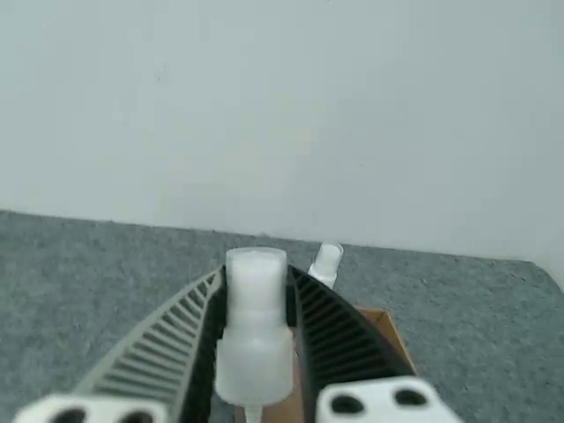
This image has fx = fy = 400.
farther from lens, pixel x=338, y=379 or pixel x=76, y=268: pixel x=76, y=268
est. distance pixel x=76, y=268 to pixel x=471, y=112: 520 mm
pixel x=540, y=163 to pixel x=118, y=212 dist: 624 mm
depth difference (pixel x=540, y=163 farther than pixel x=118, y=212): 128 mm
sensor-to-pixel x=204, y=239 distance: 520 mm
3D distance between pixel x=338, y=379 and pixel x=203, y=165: 426 mm
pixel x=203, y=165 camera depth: 485 mm
